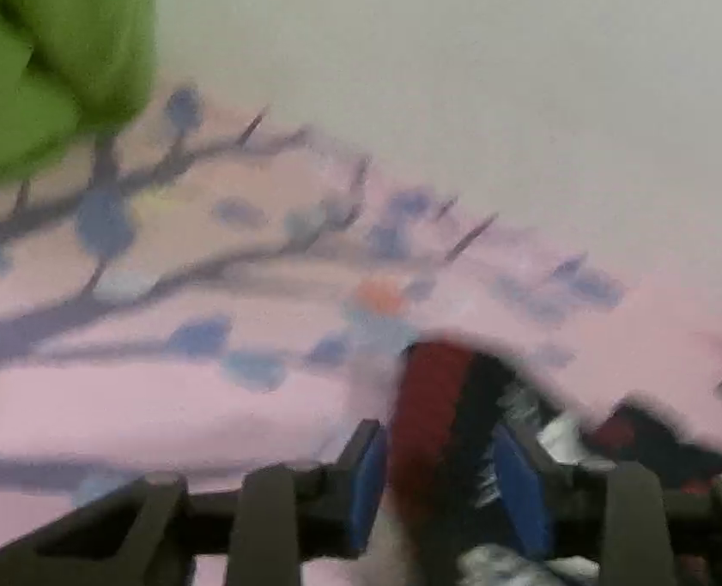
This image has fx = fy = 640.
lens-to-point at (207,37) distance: 0.358 m.
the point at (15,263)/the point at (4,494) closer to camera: The point at (4,494).
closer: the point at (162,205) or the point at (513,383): The point at (513,383).
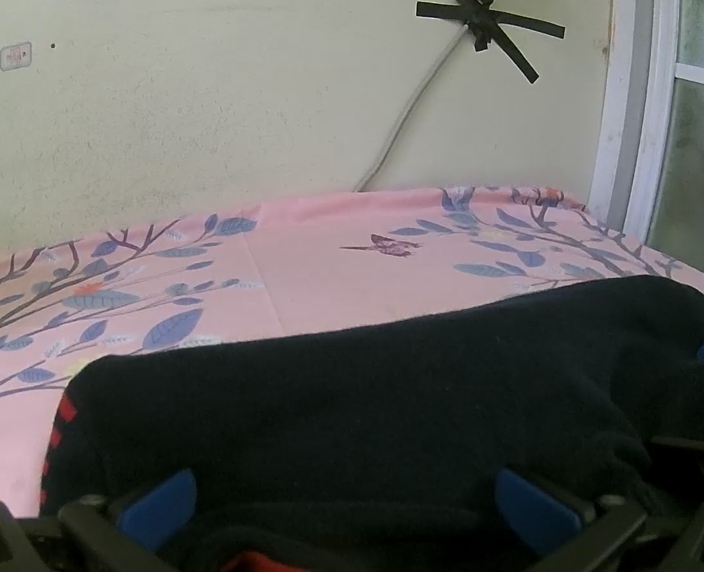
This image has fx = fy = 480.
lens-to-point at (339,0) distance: 0.450 m.
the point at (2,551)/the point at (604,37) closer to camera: The point at (2,551).
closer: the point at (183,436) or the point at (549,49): The point at (183,436).
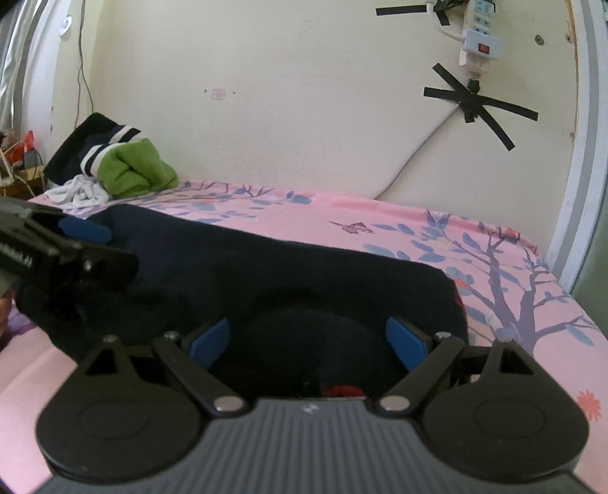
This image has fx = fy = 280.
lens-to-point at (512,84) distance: 0.362 m.
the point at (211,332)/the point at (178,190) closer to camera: The point at (211,332).
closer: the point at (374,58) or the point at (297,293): The point at (297,293).
